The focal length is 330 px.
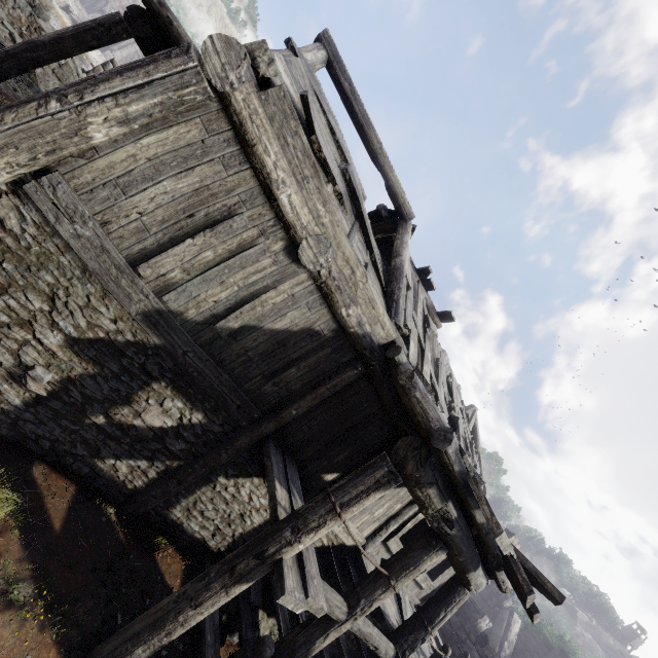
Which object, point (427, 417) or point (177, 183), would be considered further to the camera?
point (427, 417)

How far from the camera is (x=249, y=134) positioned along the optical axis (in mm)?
4172

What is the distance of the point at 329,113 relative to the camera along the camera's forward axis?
6.08 meters

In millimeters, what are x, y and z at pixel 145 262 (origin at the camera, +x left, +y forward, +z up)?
(2390, 4285, 864)

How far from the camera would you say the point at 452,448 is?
13.6ft

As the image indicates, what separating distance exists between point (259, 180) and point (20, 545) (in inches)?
217

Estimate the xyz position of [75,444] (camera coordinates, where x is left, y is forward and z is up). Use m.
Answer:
(3.84, 4.98, -1.75)

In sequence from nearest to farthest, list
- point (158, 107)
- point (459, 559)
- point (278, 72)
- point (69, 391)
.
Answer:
point (158, 107), point (278, 72), point (69, 391), point (459, 559)

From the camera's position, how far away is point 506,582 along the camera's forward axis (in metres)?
6.54

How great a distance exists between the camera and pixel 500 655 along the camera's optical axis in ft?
77.5

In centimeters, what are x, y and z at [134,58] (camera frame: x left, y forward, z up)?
(2123, 3584, 2952)

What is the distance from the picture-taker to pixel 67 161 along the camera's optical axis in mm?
3762

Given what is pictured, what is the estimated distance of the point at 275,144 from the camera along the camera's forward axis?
435 centimetres

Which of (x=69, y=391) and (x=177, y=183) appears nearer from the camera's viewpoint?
(x=177, y=183)

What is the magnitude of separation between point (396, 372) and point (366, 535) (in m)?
5.13

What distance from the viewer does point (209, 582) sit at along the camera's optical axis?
4.02 m

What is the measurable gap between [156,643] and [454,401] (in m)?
9.43

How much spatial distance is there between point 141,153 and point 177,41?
207 inches

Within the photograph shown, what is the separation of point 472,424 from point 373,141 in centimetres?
1060

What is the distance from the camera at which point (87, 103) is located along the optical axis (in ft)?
11.2

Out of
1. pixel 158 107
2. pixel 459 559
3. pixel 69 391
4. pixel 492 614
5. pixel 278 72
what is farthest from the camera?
pixel 492 614

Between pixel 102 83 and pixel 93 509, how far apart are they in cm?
587

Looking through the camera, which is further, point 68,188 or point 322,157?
point 322,157
